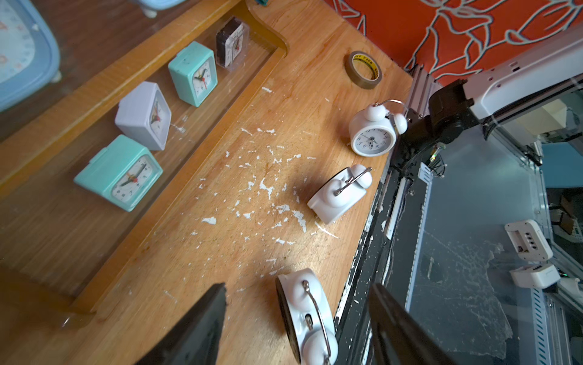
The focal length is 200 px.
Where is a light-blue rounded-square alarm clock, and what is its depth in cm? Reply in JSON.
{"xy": [193, 69], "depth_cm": 27.0}
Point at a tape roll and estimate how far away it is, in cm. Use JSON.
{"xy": [357, 56], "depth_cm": 52.5}
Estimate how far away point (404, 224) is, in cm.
41.2
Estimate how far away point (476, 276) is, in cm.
43.4
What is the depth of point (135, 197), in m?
0.239
